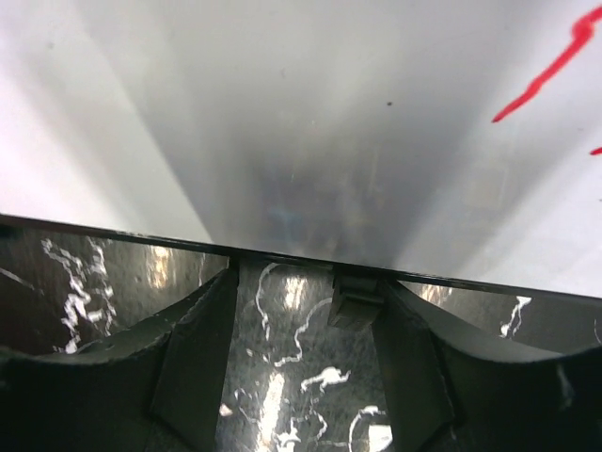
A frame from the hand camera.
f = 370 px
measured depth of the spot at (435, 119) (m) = 0.110
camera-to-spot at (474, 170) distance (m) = 0.115
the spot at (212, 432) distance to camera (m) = 0.113
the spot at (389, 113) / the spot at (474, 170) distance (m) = 0.033
